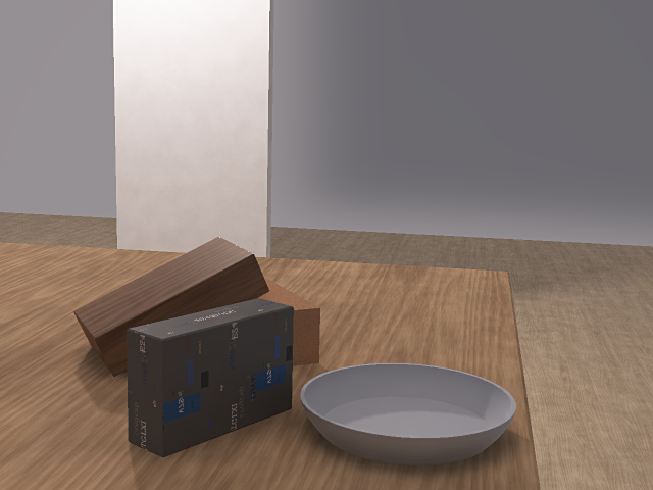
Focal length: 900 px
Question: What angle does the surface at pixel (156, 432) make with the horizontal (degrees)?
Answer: 90 degrees

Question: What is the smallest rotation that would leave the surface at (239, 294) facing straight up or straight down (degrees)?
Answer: 90 degrees

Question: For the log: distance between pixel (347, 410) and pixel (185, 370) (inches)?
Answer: 3.9in

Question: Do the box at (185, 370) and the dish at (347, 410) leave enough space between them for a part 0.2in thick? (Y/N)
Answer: Y

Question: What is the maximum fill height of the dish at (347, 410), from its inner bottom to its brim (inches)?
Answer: 0.6in

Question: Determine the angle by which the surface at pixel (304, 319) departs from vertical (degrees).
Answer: 0 degrees

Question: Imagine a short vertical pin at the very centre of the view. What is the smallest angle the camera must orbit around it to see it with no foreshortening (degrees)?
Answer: 10 degrees

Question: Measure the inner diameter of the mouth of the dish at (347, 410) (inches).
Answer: 4.1in

